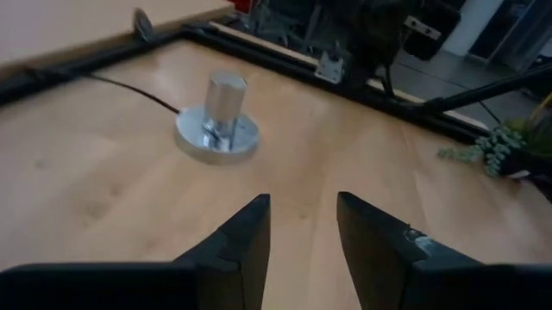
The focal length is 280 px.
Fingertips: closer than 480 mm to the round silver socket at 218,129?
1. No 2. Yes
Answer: 2. Yes
